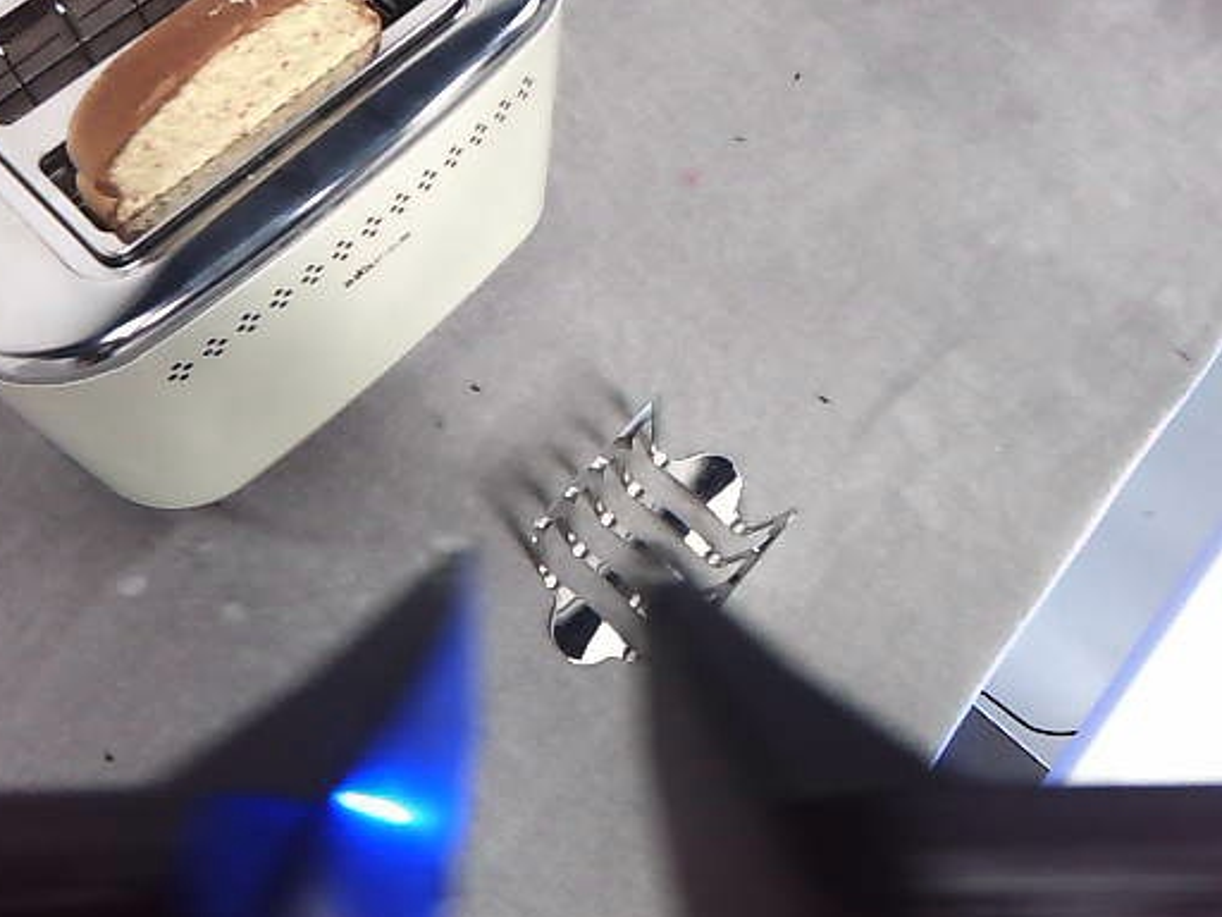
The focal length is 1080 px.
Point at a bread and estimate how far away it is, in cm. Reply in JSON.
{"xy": [285, 29], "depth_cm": 32.0}
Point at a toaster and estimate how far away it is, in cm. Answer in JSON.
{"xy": [184, 352], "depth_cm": 34.8}
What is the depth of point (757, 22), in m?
0.602
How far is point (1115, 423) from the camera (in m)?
0.520
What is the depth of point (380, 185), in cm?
36.3
